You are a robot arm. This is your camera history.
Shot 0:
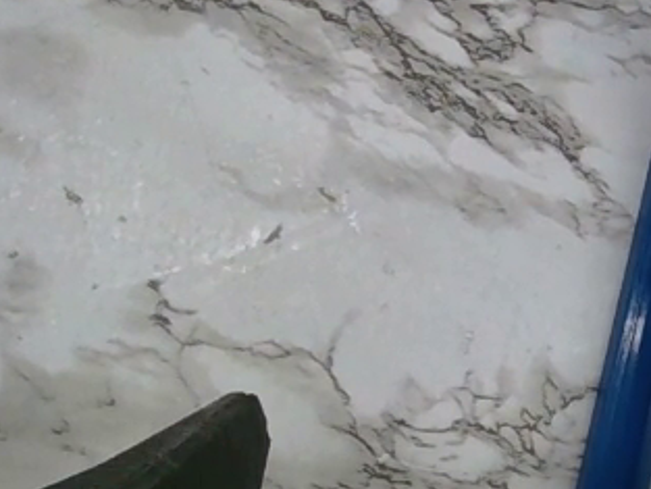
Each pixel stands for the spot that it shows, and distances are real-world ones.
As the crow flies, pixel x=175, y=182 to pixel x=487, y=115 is 0.094 metres.
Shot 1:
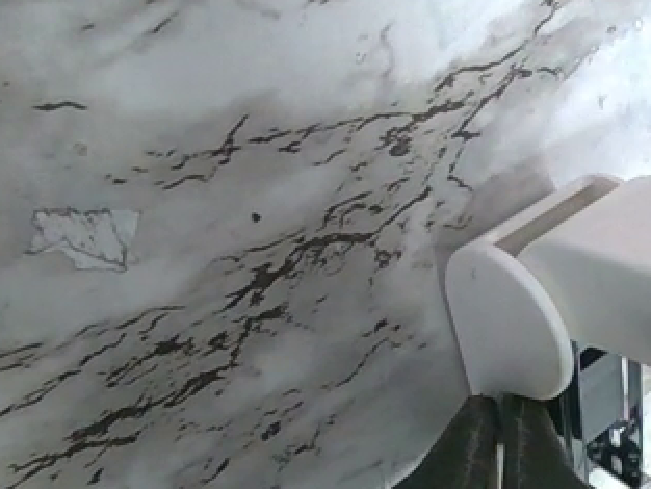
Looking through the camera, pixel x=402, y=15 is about 0.124 metres away.
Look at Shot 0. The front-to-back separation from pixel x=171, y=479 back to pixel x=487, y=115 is 0.164 metres.
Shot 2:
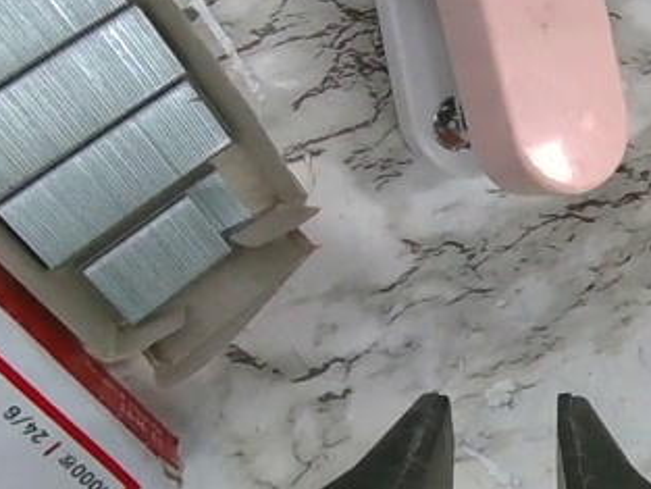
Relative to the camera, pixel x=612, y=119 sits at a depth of 0.138 metres.
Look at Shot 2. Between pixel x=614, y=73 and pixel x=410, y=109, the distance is 0.039 metres.
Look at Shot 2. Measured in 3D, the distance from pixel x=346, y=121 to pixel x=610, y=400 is 0.093 metres.
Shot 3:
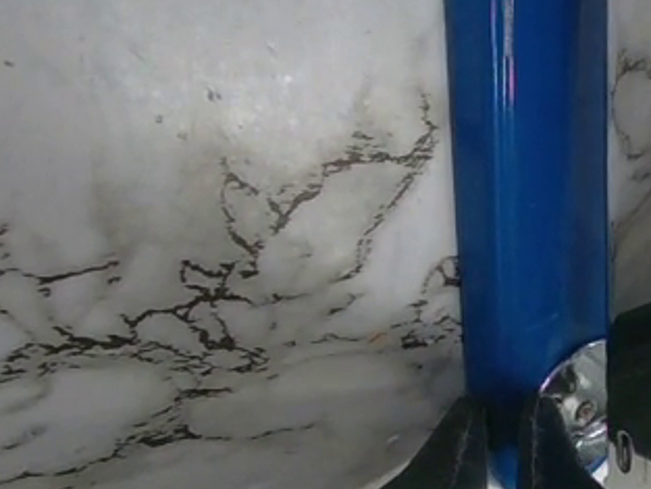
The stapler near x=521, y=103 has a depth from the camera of 0.120 metres.
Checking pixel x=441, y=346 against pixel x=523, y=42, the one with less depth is pixel x=523, y=42.
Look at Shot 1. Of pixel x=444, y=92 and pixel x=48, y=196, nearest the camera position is pixel x=48, y=196.
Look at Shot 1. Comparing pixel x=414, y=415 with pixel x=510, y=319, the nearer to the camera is pixel x=510, y=319.
